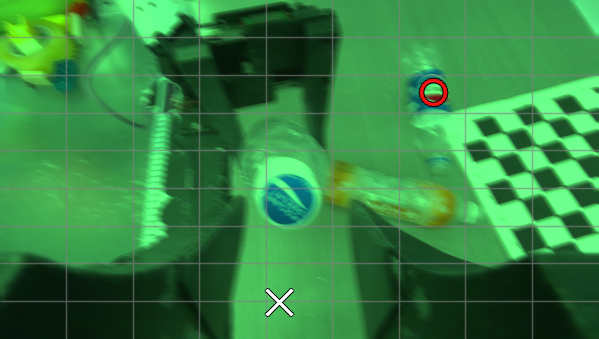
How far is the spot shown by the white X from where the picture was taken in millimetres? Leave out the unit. 420
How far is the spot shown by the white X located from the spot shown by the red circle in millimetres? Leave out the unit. 389
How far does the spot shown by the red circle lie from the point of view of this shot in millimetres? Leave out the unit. 475
